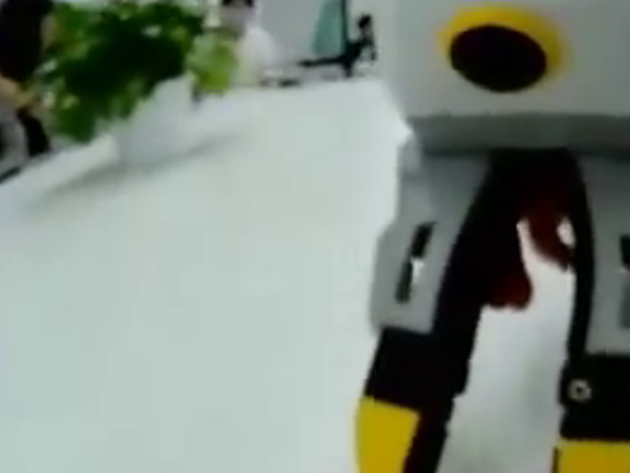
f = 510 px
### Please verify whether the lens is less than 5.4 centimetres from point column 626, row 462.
No

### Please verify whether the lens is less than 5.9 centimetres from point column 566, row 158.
No

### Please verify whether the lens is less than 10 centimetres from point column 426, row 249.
No

